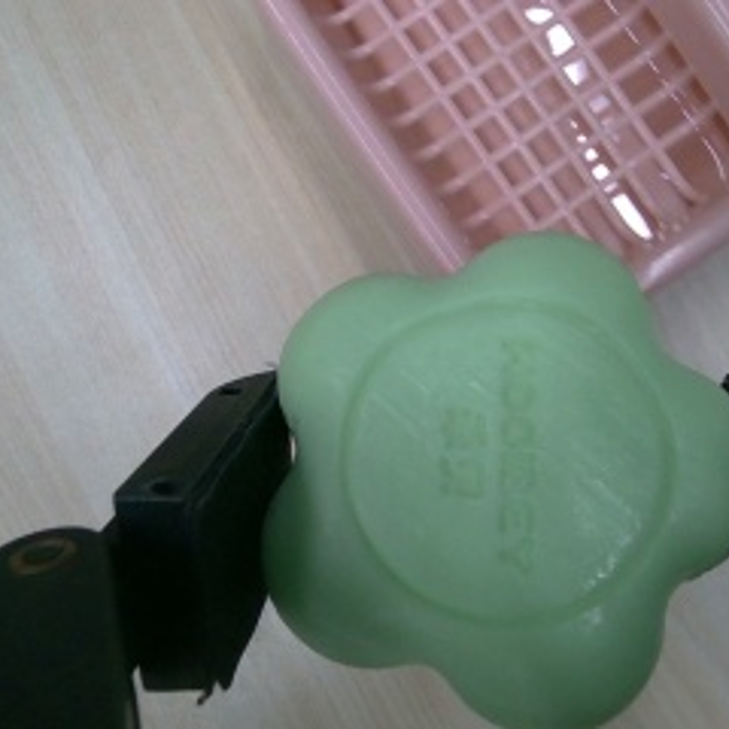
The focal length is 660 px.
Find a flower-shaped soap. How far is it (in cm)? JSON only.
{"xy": [520, 487], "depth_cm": 7.1}
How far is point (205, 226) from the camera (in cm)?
17.2
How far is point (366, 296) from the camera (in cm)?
7.9
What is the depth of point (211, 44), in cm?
17.3
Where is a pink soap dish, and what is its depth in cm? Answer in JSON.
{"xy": [587, 116], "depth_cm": 15.9}
